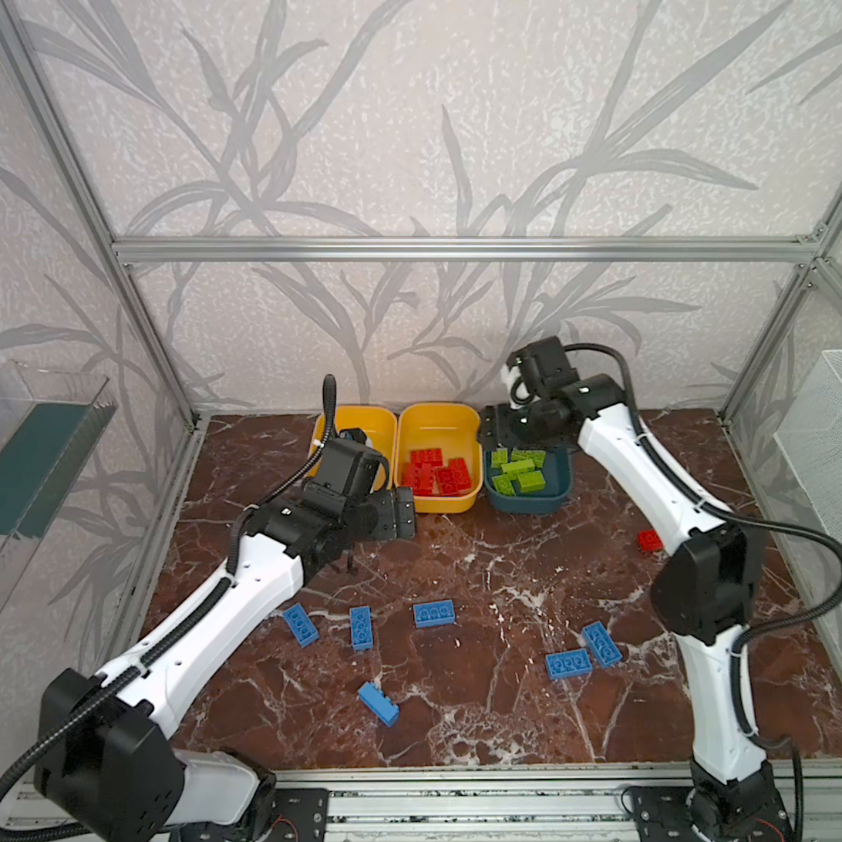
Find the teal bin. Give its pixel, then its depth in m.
(544, 502), 1.080 m
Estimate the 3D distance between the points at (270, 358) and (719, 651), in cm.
95.0
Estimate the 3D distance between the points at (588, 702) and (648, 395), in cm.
69.3
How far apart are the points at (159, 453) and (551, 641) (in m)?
0.853
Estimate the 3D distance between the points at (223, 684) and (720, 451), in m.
1.026
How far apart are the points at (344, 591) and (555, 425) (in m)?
0.488
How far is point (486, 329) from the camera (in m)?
1.117
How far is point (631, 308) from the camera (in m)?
1.081
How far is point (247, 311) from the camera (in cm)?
107.8
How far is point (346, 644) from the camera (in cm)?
90.5
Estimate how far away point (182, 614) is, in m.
0.475
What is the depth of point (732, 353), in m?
1.161
